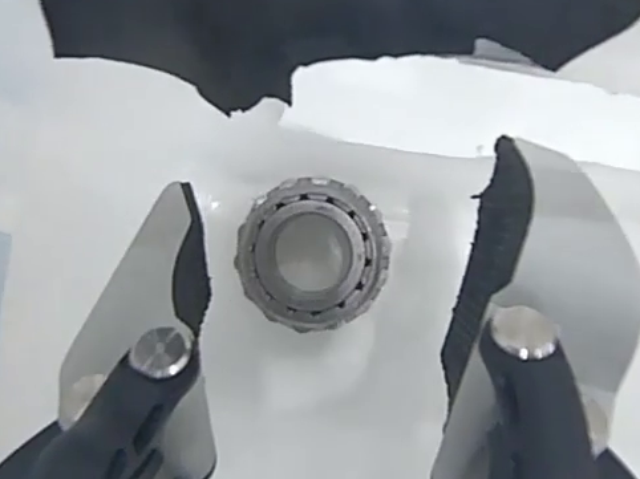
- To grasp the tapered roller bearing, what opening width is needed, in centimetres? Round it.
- ~4 cm
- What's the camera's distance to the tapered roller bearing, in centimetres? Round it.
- ~15 cm
